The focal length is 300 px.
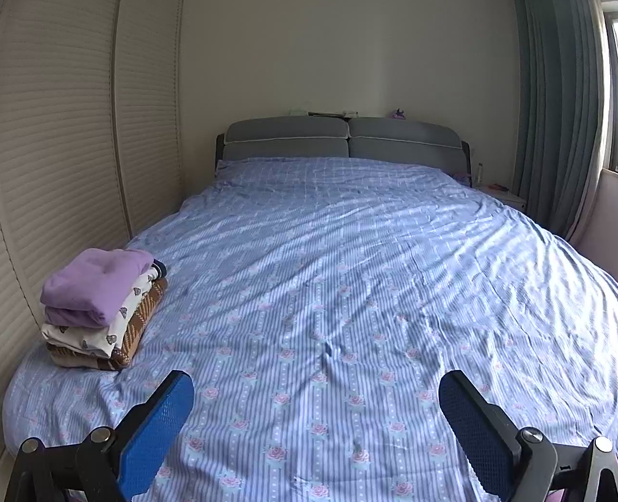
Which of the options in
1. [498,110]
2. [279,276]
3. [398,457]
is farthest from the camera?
[498,110]

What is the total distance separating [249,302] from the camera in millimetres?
562

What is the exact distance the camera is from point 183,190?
244.3 centimetres

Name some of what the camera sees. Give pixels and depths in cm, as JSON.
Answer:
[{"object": "bed", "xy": [344, 299], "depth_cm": 57.5}, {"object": "grey headboard", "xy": [344, 142], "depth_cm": 201.8}]

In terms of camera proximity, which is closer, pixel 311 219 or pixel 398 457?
pixel 398 457

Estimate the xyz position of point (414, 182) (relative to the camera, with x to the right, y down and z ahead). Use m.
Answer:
(0.587, -0.398, 1.581)

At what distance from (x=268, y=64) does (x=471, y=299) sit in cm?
230.1

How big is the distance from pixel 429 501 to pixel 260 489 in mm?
200

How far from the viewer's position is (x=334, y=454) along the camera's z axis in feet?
0.968

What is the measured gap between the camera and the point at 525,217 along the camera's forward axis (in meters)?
1.241

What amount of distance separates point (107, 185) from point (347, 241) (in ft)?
4.719

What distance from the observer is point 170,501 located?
0.711 feet

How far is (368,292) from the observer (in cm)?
59.1

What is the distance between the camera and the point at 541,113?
5.217 ft

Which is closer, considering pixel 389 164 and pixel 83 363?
pixel 83 363

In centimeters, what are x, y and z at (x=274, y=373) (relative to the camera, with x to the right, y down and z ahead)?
(-5.2, 18.1, 41.2)

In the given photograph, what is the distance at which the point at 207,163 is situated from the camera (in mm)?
2374

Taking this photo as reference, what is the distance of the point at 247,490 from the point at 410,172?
68.39 inches
